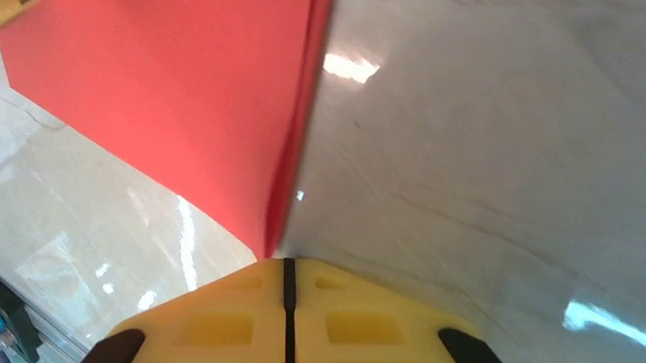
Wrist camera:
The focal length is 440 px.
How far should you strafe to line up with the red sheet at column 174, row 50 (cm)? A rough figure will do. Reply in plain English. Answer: Measured left/right from the fingertips, the red sheet at column 174, row 50 sits 2 cm left.
